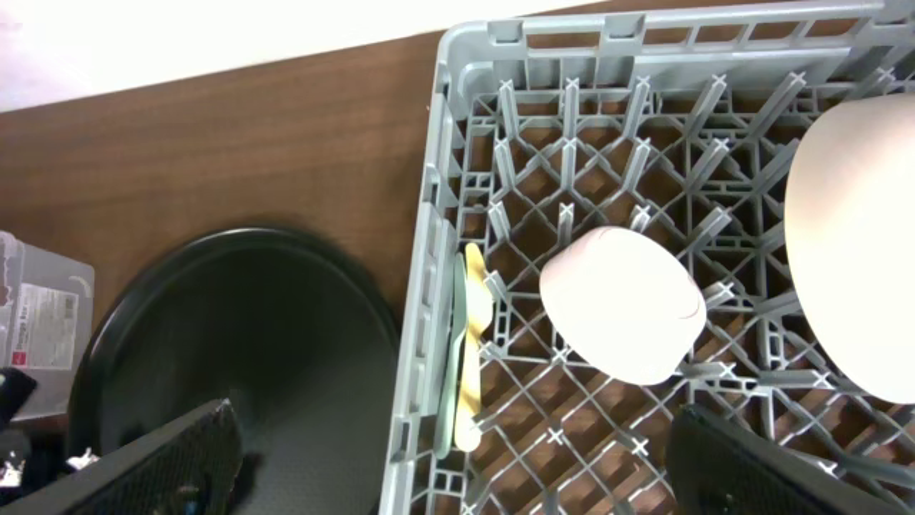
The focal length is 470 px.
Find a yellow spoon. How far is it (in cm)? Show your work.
Pixel: (468, 435)
Edge pixels: (468, 451), (480, 254)
Size in the image = √((480 − 468)² + (451 − 254)²) = 197 px
Real size ≈ 16.5 cm
Distance from the camera = focal length × real size ÷ size in the image = 470 × 16.5 ÷ 197 = 39.4 cm
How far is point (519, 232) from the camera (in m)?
0.425
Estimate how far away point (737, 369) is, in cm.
35.5
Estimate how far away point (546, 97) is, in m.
0.444
